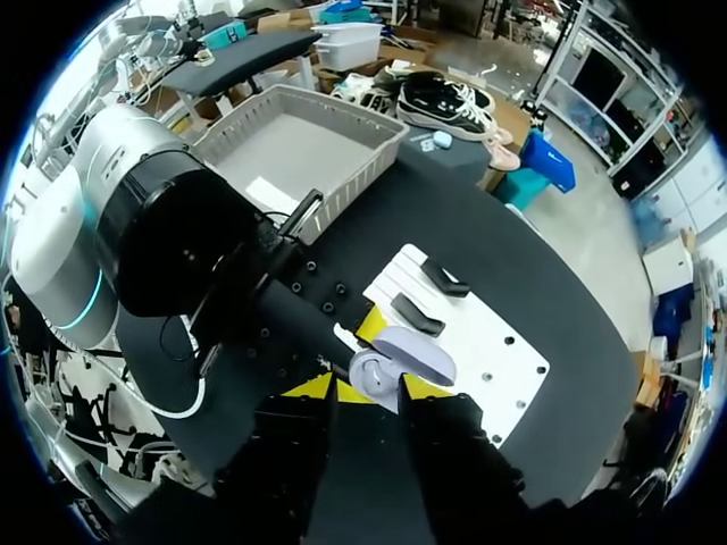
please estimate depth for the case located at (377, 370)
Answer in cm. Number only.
11.5
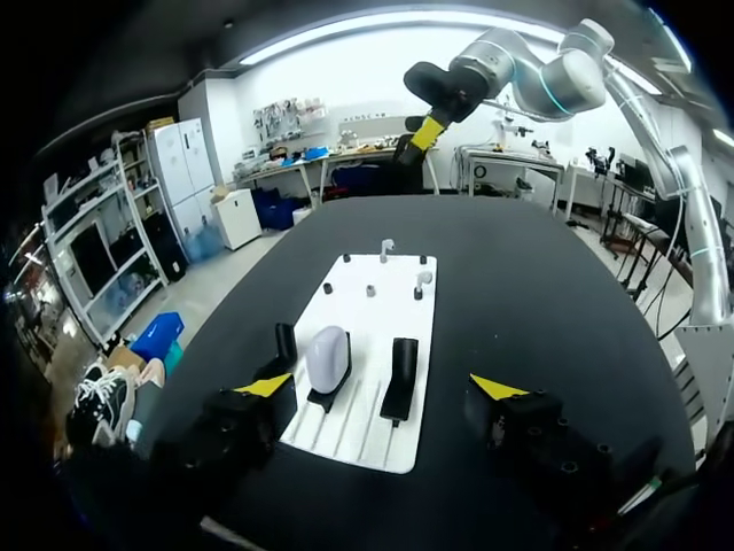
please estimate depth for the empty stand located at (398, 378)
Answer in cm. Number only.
18.5
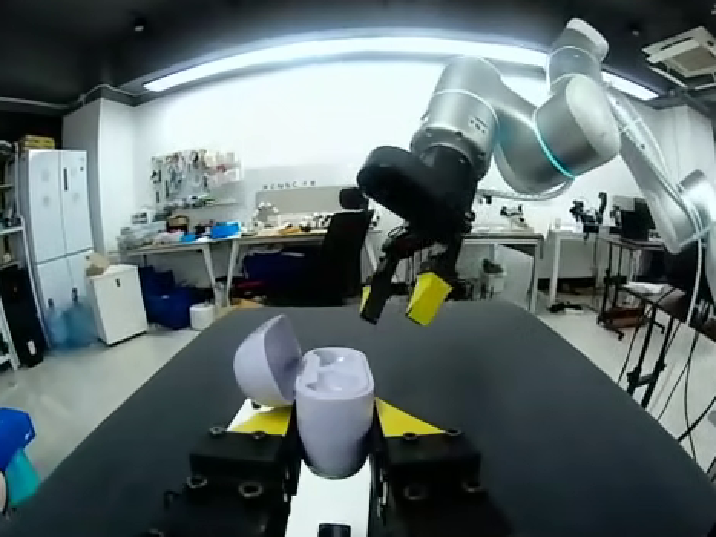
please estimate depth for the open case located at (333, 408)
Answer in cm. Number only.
8.1
